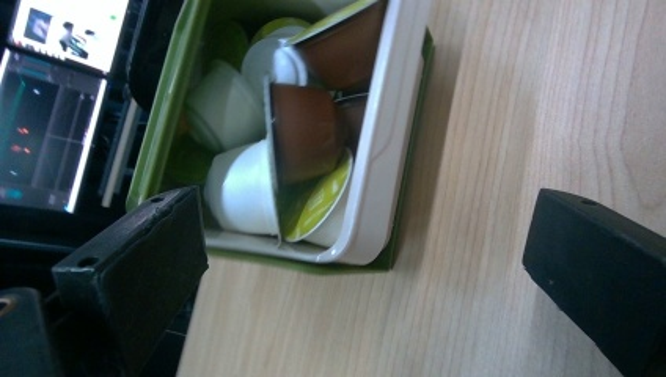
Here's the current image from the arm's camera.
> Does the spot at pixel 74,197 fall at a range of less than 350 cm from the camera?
yep
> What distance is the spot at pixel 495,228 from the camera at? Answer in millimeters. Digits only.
149
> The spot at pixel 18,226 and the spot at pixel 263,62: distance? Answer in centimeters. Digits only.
183.8
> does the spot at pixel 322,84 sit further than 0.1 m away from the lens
yep
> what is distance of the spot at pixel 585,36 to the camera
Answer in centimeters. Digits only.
13.6
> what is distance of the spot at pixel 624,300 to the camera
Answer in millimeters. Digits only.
64
